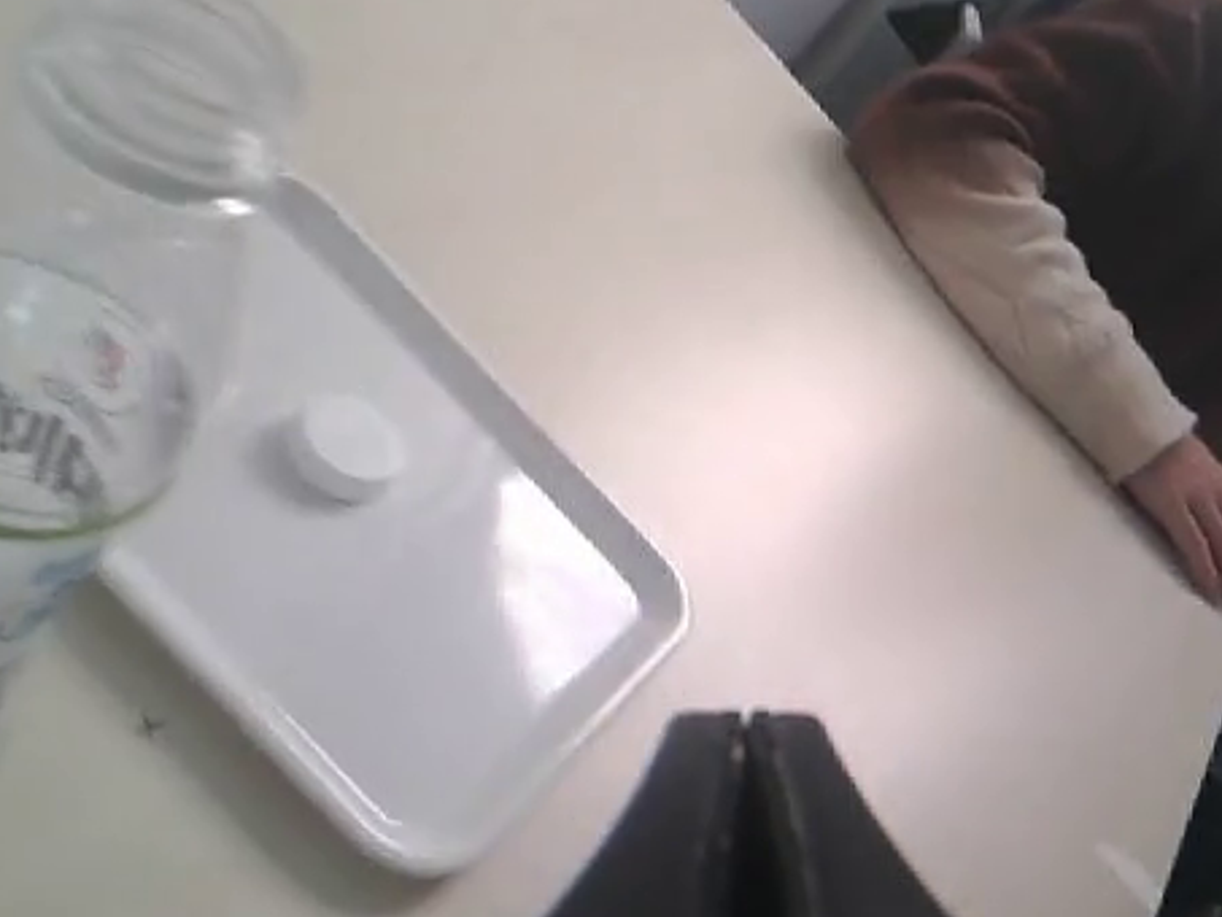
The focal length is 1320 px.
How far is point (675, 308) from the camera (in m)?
0.682
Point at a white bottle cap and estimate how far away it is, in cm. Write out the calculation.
Position in the image: (349, 451)
Edges: (304, 407), (384, 488)
Apparent size = √((384 − 304)² + (488 − 407)²) = 114 px
Actual size ≈ 3.9 cm
Depth = focal length × actual size ÷ apparent size = 1320 × 3.9 ÷ 114 = 45.2 cm
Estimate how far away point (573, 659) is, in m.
0.483
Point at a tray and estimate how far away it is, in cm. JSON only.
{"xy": [419, 645], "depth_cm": 44.4}
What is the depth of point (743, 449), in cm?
64.1
